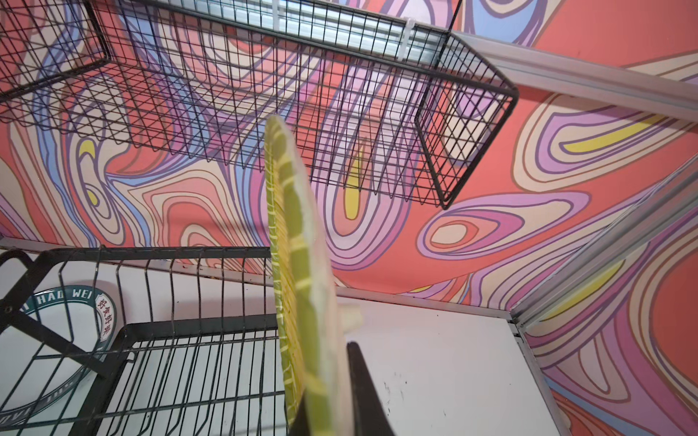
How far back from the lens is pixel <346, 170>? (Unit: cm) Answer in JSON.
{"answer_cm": 40.1}

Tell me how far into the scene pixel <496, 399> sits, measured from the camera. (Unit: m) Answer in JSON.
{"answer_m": 0.440}

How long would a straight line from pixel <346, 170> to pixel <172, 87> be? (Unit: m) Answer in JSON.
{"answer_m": 0.267}

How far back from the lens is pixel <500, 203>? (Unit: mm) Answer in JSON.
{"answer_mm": 418}

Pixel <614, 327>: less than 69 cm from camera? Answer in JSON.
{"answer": true}

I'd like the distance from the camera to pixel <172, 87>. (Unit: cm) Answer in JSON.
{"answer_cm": 33.6}

